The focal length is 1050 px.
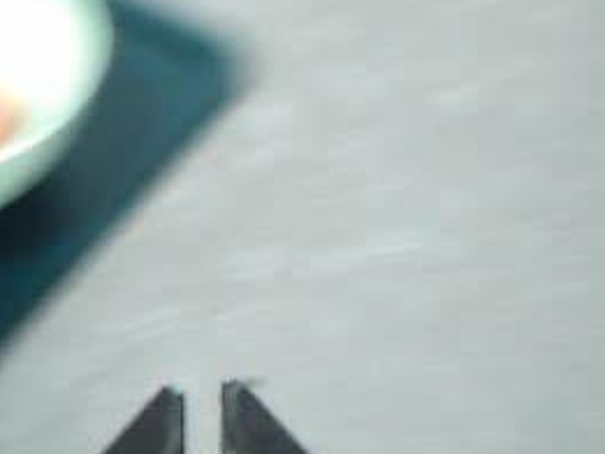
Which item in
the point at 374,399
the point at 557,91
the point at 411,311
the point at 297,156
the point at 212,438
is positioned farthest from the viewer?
the point at 557,91

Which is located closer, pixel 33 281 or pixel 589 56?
pixel 33 281

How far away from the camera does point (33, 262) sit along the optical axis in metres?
0.362

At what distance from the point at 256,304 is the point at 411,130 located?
119mm

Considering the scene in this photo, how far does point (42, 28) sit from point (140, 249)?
8.8cm

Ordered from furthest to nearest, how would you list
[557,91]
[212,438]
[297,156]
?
[557,91], [297,156], [212,438]

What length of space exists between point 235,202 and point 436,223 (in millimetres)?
80

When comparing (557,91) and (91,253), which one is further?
(557,91)

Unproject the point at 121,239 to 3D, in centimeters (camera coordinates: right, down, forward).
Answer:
(-6.6, 0.5, 38.2)

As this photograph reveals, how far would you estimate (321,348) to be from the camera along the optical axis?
0.370 metres

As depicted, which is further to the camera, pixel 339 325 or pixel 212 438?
pixel 339 325

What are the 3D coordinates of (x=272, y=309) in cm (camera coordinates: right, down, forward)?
(-1.1, 2.9, 37.6)

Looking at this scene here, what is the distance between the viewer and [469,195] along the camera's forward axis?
432mm

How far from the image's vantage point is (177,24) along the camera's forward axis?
1.492ft

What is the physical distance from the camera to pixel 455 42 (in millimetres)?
496

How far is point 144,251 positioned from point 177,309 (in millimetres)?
28

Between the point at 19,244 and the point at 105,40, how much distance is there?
0.119 metres

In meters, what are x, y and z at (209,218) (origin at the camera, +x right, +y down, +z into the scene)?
(-0.035, -0.003, 0.397)

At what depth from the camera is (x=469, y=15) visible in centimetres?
51.2

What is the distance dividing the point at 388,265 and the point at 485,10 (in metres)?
0.177

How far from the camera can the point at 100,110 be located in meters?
0.418

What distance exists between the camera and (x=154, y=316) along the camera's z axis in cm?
36.4

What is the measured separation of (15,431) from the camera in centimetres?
32.6
